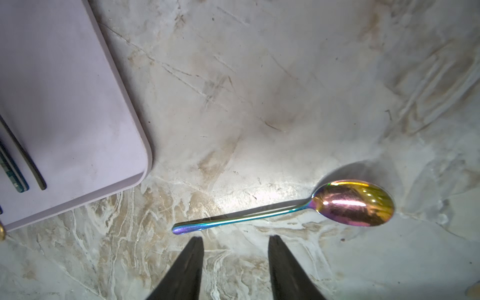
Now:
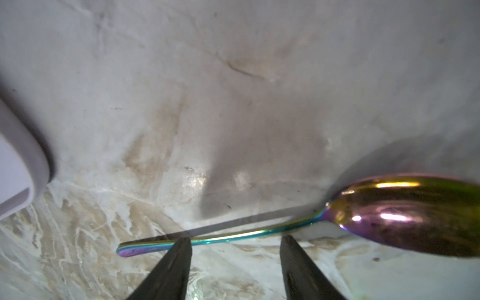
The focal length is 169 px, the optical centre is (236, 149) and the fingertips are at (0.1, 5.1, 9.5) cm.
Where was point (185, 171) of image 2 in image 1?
[233, 174]
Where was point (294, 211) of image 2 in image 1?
[293, 203]
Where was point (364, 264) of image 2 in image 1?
[336, 244]
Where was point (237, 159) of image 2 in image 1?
[264, 168]
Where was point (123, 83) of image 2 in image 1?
[211, 125]
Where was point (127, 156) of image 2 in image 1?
[201, 162]
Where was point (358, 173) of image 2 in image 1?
[327, 180]
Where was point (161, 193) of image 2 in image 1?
[215, 187]
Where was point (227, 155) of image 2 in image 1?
[258, 166]
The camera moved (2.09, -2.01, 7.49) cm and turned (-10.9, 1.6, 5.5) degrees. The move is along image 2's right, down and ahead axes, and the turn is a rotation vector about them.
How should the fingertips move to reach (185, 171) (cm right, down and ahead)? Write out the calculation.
In image 1: (233, 174)
Lens distortion: small
Without the rotation = (233, 174) rotated by (10.9, -1.6, -5.5) degrees = (229, 142)
Parallax in x = 229 - 185 = 44 px
Pixels from centre = 229 - 236 = -7 px
Depth = (focal length * move right - pixels from centre * move ahead) / parallax = (169 * 2.09 - (-7) * 7.49) / 44 = (353.21 - (-52.43)) / 44 = 405.64 / 44 = 9.2 cm
Right of the camera = (x - centre x) * depth / focal length = (185 - 236) * 9.2 / 169 = -2.8 cm
Down from the camera = (y - centre y) * depth / focal length = (171 - 149) * 9.2 / 169 = 1.2 cm
Offset = (right, down, depth) - fingertips = (-2.8, 1.2, 9.2) - (0.1, 5.1, 9.5) = (-2.9, -3.9, -0.3) cm
Would closing now pinch that exact spot? no
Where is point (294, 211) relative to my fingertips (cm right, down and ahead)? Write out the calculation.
In image 1: (293, 203)
Lens distortion: small
Without the rotation = (293, 203) rotated by (10.9, -1.6, -5.5) degrees = (289, 164)
Parallax in y = 164 - 211 = -47 px
Pixels from centre = 164 - 149 = 15 px
Depth = (focal length * move down - pixels from centre * move ahead) / parallax = (169 * (-2.01) - 15 * 7.49) / (-47) = (-339.69 - 112.35) / (-47) = -452.04 / (-47) = 9.6 cm
Right of the camera ~ 3.3 cm
Down from the camera ~ 3.3 cm
Offset = (right, down, depth) - fingertips = (3.3, 3.3, 9.6) - (0.1, 5.1, 9.5) = (3.2, -1.8, 0.1) cm
Would closing now pinch that exact spot? maybe
